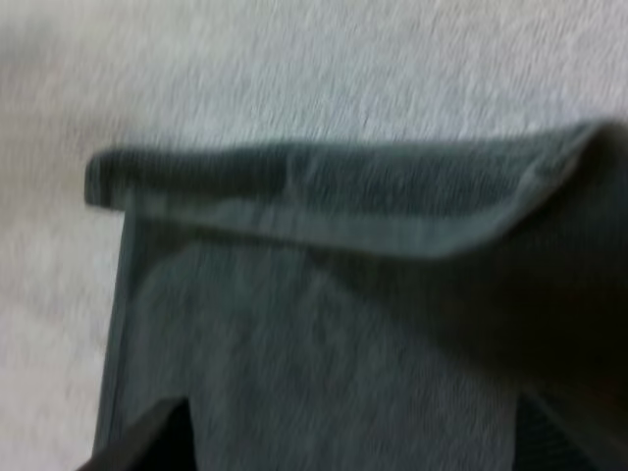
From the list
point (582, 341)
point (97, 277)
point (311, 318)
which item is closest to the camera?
point (582, 341)

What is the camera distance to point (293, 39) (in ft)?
1.101

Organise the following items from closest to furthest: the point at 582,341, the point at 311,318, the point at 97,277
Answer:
the point at 582,341 < the point at 311,318 < the point at 97,277

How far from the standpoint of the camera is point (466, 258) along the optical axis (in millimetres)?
261

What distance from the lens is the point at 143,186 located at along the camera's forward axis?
0.372m

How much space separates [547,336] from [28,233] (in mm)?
371

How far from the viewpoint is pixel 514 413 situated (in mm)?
249

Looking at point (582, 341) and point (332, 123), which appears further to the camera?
point (332, 123)

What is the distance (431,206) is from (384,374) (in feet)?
0.264

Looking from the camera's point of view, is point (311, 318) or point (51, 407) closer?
point (311, 318)

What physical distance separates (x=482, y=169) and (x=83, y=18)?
33.0cm

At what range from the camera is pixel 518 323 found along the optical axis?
0.248 m

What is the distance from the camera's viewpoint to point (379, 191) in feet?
0.929

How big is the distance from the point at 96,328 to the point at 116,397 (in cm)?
5.1

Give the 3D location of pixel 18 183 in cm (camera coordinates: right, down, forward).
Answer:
(-23.0, -4.6, 45.8)

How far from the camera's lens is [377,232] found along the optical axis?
0.284 metres

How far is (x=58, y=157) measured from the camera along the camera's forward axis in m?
0.437

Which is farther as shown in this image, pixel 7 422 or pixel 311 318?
pixel 7 422

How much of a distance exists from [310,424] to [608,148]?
18.3 cm

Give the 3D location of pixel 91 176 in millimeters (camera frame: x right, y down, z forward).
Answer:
(-155, -46, 405)

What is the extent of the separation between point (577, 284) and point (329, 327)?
0.116 m

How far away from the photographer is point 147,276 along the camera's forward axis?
365 millimetres

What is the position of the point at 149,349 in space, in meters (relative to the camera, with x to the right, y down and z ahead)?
(-0.103, 0.063, 0.359)
